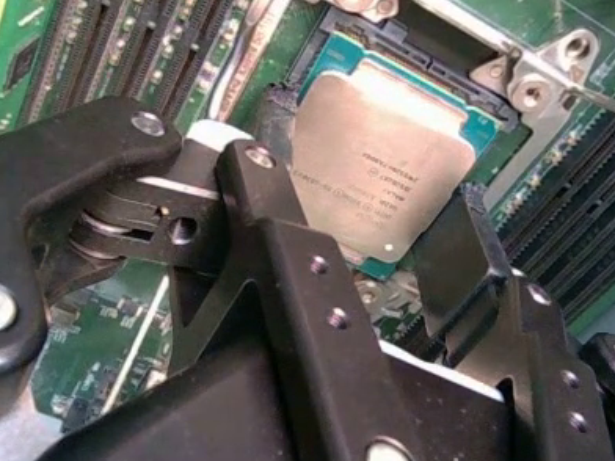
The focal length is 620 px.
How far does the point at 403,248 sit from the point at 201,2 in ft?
0.247

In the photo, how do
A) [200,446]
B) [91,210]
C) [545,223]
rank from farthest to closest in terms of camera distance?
[545,223], [91,210], [200,446]

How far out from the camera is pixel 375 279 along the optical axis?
0.168m

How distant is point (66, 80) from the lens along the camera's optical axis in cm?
14.0

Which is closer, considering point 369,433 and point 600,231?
point 369,433

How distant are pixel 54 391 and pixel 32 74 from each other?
117 millimetres

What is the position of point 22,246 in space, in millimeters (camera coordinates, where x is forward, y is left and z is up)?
(70, 32, -2)

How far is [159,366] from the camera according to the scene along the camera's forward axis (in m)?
0.202

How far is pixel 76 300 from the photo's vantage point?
0.186 metres

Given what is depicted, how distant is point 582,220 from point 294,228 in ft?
0.338

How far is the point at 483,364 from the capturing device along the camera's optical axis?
109 millimetres

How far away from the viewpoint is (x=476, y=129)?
0.142 metres

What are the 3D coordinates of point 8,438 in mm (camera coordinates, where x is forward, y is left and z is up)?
(63, 30, -21)

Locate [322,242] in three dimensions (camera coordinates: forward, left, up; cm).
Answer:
(9.0, -0.2, -0.2)

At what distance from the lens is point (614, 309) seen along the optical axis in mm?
181

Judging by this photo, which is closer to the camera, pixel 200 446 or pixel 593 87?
pixel 200 446

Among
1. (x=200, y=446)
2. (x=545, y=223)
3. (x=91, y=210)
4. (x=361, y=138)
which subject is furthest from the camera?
(x=545, y=223)

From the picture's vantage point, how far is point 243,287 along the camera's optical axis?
89 mm

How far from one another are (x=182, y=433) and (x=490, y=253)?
82 millimetres

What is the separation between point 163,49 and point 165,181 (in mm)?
46

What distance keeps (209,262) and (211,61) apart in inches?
2.02

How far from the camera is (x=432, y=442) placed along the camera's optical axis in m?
0.077

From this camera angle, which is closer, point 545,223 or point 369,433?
point 369,433
